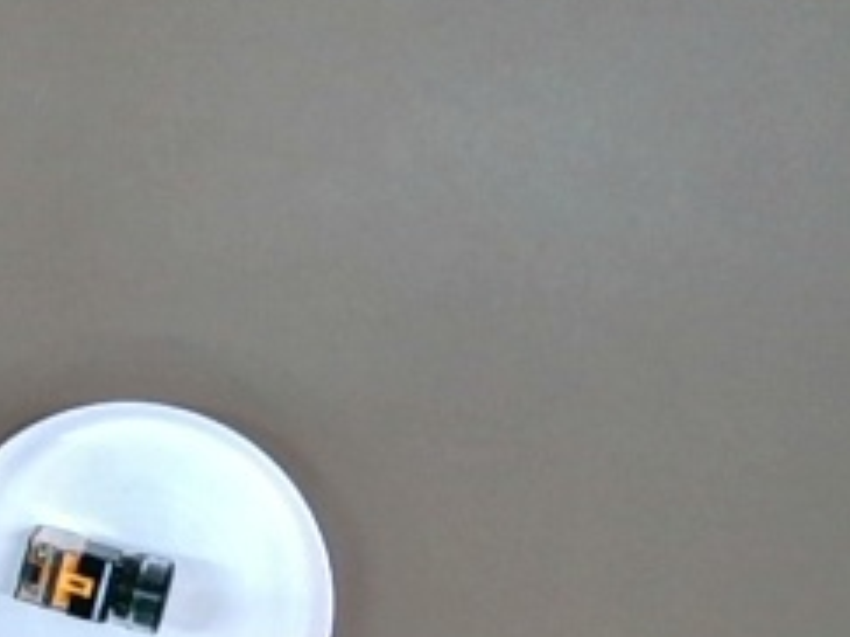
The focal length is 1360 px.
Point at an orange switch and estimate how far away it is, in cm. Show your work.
Location: (96, 582)
Endpoints: (21, 563), (167, 600)
Apparent size = sqrt((167 - 21)^2 + (600 - 563)^2) = 151 px
Real size ≈ 6.8 cm
Depth = focal length * real size / apparent size = 1360 * 6.8 / 151 = 61.2 cm
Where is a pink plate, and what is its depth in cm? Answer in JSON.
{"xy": [253, 519], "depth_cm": 62.5}
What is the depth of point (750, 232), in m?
0.609
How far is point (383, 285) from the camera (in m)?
0.616
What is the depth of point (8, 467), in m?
0.620
